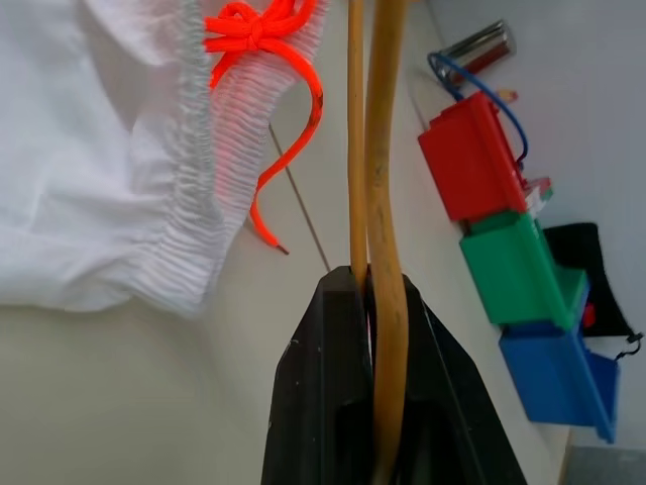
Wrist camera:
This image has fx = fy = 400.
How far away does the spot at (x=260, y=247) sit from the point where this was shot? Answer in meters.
0.23 meters
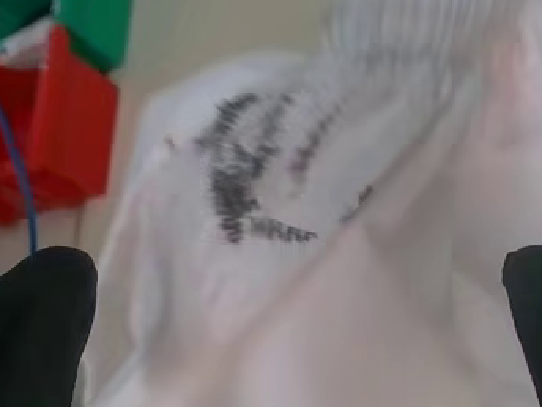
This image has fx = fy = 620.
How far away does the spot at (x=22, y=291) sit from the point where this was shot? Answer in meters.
0.08 meters
